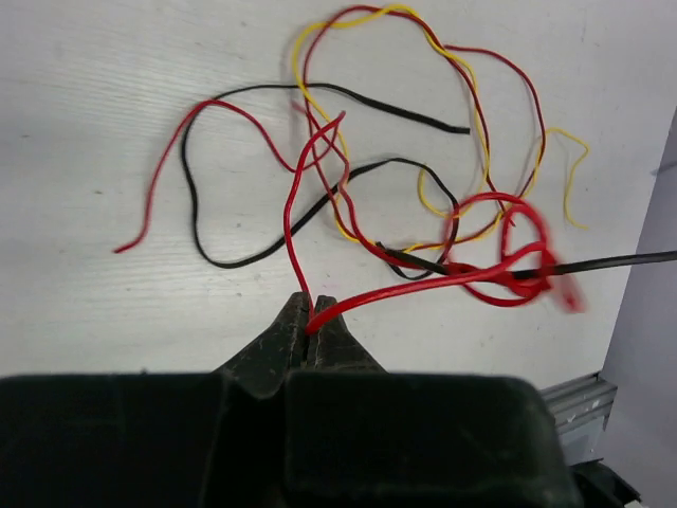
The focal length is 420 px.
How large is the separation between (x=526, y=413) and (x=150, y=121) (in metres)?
0.284

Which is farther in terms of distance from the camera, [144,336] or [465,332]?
[465,332]

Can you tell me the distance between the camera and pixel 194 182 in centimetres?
28.7

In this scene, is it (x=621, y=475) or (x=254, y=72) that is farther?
(x=621, y=475)

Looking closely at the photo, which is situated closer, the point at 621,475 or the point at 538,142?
the point at 538,142

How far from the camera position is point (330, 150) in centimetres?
33.5

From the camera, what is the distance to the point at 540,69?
1.434ft

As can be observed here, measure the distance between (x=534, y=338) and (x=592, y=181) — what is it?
0.734 feet

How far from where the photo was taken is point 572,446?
2.391ft

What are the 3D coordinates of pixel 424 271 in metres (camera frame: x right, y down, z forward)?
(0.095, 0.014, 0.420)

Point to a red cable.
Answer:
(423, 284)

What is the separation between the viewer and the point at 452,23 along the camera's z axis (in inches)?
14.31

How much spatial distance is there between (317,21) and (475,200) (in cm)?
24.0

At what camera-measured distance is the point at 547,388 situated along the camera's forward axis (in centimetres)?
63.3

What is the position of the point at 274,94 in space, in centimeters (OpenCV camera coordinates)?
(-4.1, -11.8, 30.0)

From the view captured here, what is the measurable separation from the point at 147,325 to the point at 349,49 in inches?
10.13

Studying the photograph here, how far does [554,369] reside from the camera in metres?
0.624

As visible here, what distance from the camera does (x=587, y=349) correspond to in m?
0.664
